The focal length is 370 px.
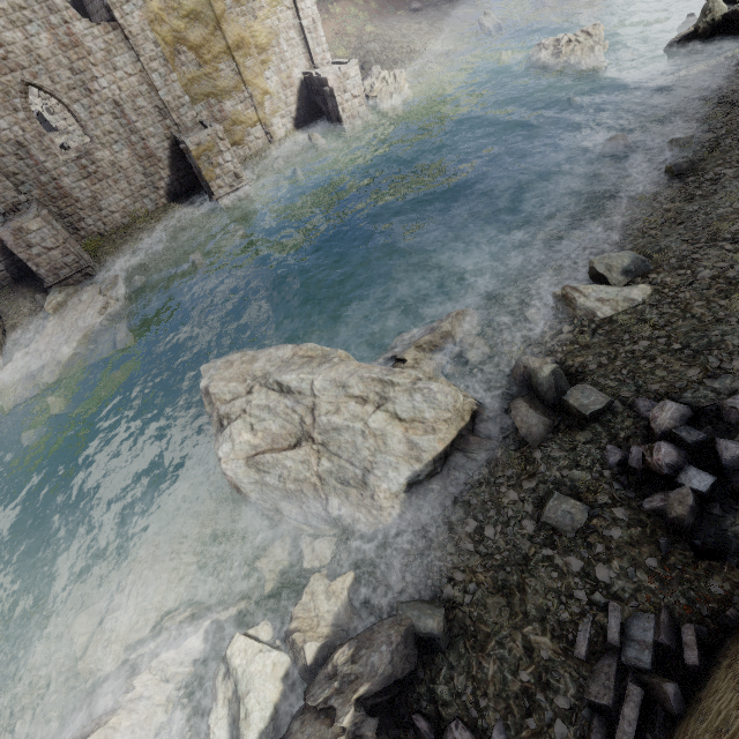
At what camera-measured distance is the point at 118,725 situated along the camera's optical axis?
24.1 ft

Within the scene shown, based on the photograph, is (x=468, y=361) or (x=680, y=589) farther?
(x=468, y=361)

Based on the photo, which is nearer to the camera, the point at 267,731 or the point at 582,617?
the point at 582,617

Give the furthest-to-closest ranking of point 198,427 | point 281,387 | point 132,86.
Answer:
point 132,86
point 198,427
point 281,387

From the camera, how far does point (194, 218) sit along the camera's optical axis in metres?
22.0

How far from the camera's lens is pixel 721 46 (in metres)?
16.6

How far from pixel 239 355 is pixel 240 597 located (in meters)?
6.16

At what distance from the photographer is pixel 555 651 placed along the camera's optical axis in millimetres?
5633

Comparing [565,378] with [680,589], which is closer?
[680,589]

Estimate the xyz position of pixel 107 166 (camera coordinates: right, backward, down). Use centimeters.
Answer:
(-1451, -2050, -1124)

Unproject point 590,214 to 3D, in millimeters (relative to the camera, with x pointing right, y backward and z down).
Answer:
(7658, -12797, -5379)

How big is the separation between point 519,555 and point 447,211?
50.5ft

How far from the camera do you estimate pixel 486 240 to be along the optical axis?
49.5 feet

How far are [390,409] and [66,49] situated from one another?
77.8 feet

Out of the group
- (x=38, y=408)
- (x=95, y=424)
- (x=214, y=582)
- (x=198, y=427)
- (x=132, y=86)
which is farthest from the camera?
(x=132, y=86)

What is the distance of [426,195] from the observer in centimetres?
1878

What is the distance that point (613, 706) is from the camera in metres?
4.86

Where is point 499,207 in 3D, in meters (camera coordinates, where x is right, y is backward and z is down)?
(5.72, -16.27, -7.14)

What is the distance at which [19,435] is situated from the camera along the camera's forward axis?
15.0m

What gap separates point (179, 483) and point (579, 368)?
1247 cm

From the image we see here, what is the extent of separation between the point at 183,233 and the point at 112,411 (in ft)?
37.1

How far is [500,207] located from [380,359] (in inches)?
396

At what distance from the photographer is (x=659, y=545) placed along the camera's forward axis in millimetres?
5828
